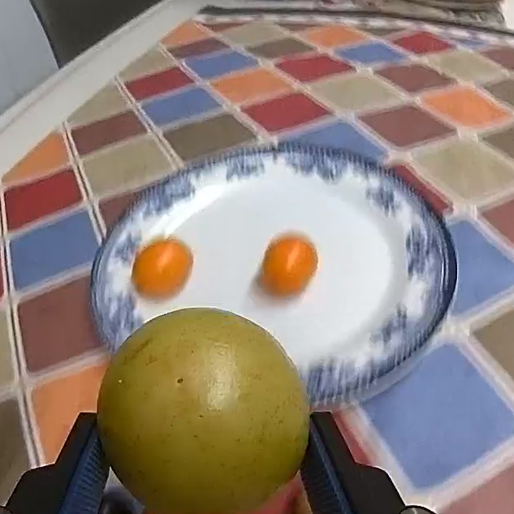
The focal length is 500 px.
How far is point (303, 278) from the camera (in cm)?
26.5
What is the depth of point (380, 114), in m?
0.398
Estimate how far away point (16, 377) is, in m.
0.275
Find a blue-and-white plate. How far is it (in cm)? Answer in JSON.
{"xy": [379, 292], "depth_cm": 26.6}
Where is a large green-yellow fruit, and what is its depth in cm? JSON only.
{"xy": [203, 406], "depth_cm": 9.6}
